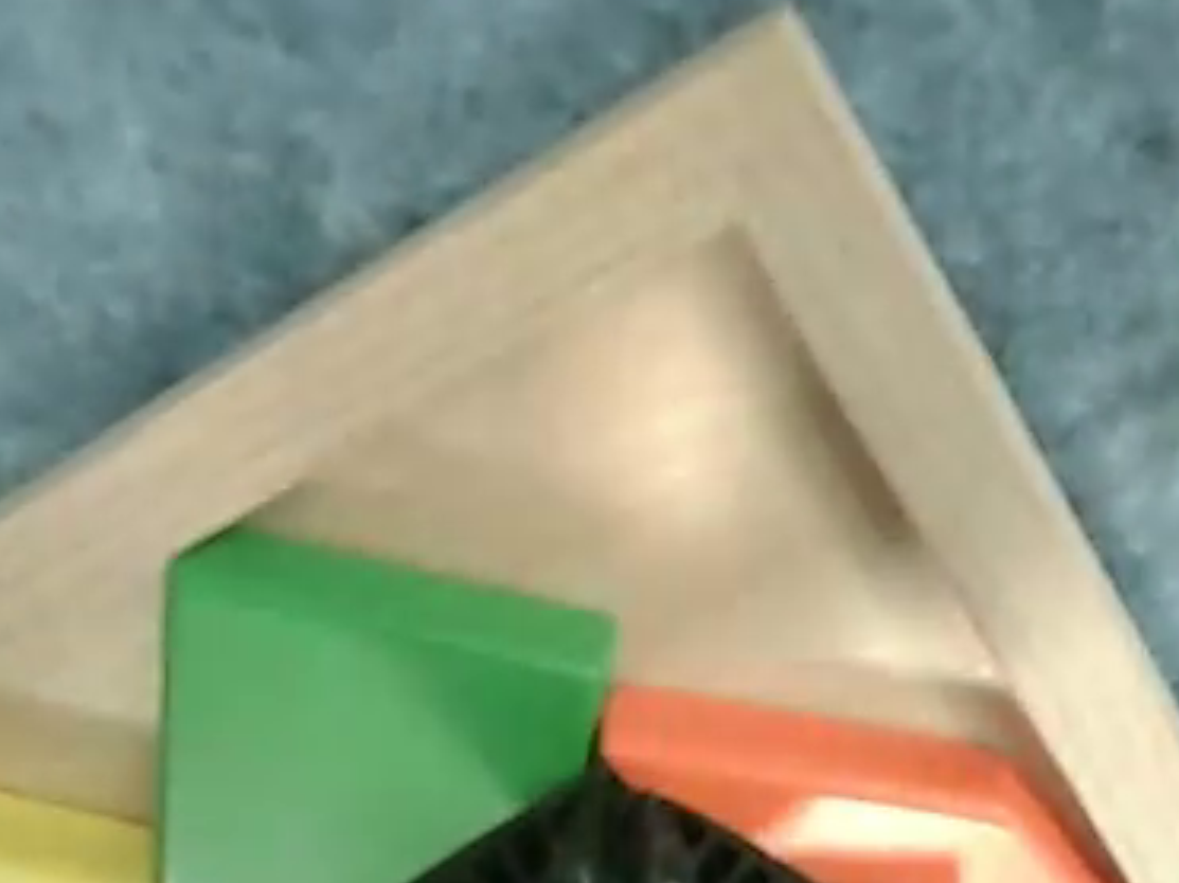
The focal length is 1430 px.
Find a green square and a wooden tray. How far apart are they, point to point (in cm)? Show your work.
Green square: pixel (363, 709), depth ≈ 11.7 cm
Wooden tray: pixel (675, 385), depth ≈ 10.9 cm
Offset across the image ≈ 3.6 cm
Depth offset = 11.7 - 10.9 = 0.8 cm
Total distance = sqrt(offset across the image^2 + depth offset^2) = sqrt(3.6^2 + 0.8^2) = 3.7 cm
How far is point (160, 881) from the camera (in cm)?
12.8
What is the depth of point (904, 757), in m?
0.119
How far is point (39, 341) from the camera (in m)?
0.113
